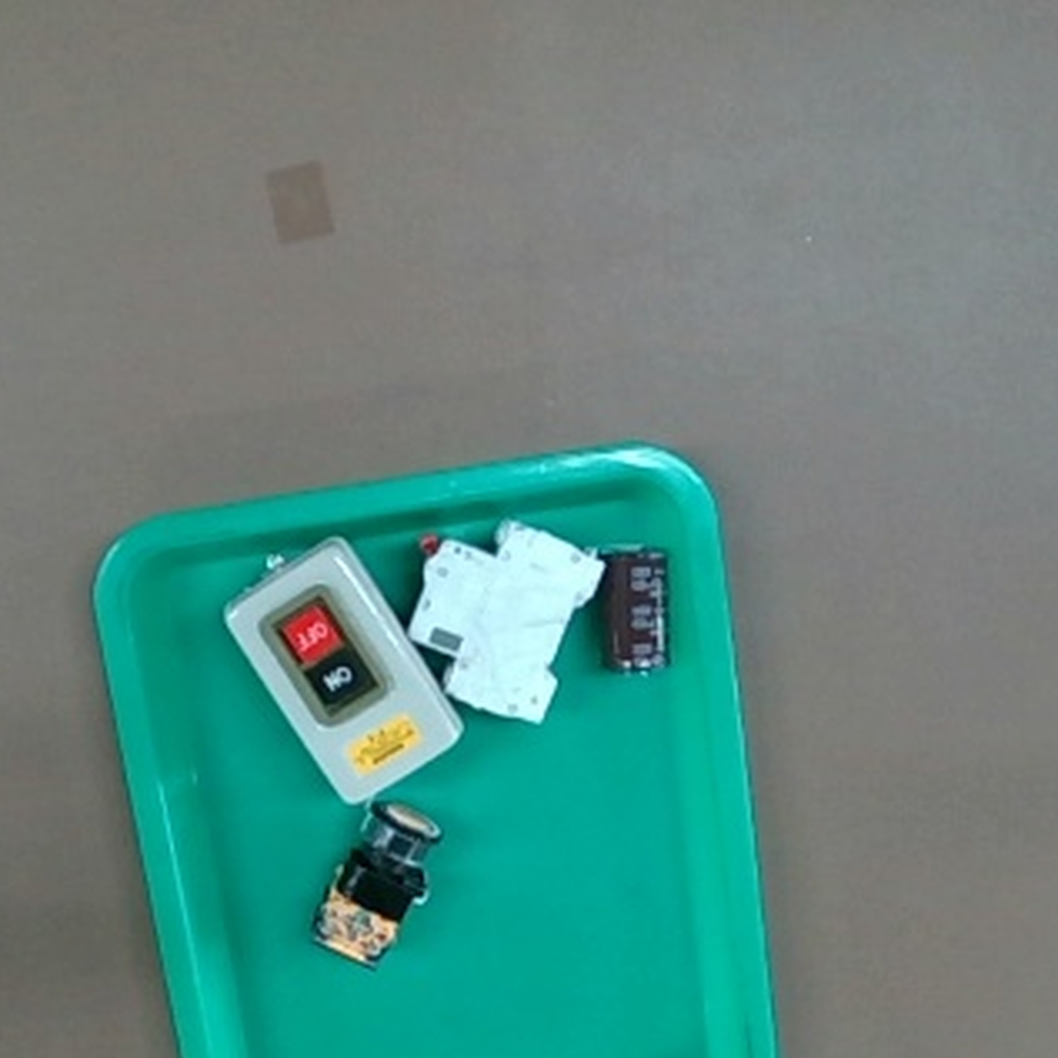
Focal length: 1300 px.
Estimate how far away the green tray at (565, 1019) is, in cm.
57.4
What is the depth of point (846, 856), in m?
0.597
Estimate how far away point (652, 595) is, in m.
0.549
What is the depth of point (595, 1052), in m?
0.607
